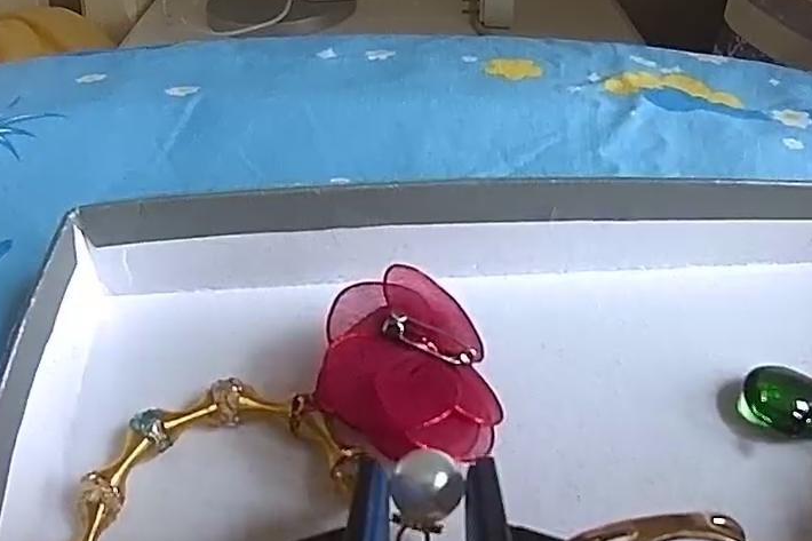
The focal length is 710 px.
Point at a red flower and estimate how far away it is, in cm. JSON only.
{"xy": [408, 382], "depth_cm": 13.9}
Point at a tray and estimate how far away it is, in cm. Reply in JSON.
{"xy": [2, 451], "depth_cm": 12.0}
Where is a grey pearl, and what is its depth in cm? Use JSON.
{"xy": [428, 491], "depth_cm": 11.9}
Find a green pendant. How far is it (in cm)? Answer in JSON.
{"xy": [774, 405], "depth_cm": 15.7}
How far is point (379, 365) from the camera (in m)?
0.139
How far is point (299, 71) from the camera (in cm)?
26.0
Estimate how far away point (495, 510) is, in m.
0.101
